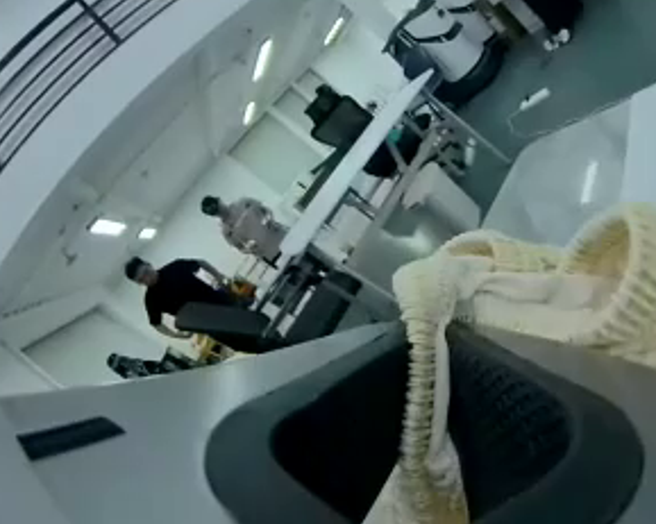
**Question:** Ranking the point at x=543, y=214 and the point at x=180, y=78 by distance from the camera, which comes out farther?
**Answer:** point at x=180, y=78

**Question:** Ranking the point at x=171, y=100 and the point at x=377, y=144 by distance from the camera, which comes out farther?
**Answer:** point at x=171, y=100

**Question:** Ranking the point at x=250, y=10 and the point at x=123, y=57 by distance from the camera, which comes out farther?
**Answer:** point at x=250, y=10

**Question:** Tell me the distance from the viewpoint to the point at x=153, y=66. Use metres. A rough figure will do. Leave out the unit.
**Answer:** 2.7

